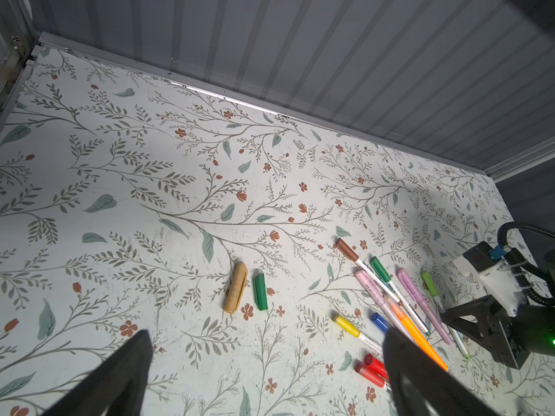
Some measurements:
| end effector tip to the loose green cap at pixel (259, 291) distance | 209 millimetres |
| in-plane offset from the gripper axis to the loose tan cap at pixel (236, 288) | left by 33 millimetres / down by 121 millimetres |
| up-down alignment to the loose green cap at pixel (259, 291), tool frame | down by 134 millimetres |
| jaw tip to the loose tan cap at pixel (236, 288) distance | 198 millimetres |
